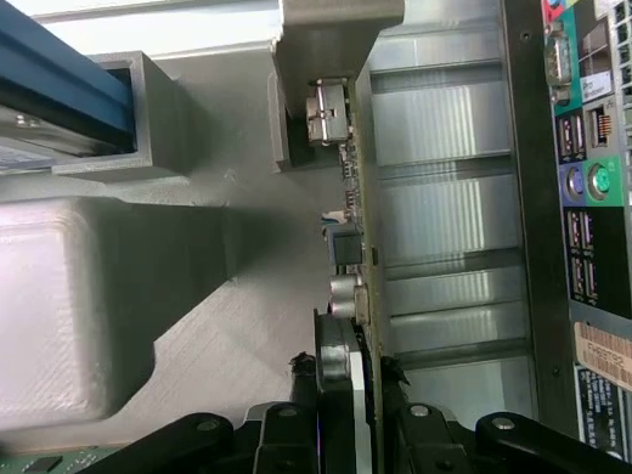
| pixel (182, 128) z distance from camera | 19.5 cm |
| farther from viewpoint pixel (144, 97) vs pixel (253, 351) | pixel (253, 351) |
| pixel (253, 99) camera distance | 19.6 cm |
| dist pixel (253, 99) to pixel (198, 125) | 2.5 cm |
